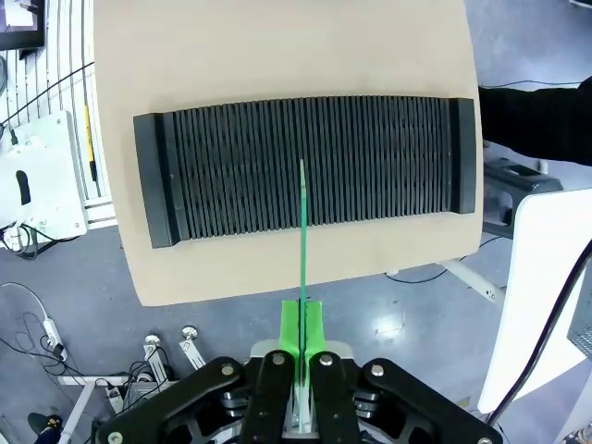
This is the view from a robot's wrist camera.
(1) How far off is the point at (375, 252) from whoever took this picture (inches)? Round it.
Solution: Roughly 20 inches
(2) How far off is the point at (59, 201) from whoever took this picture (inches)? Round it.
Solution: Roughly 21 inches
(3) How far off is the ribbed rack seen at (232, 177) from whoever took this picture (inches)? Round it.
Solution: Roughly 17 inches
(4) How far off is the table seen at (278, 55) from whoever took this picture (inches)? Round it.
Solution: Roughly 16 inches
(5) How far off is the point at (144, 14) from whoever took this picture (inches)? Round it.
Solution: Roughly 15 inches
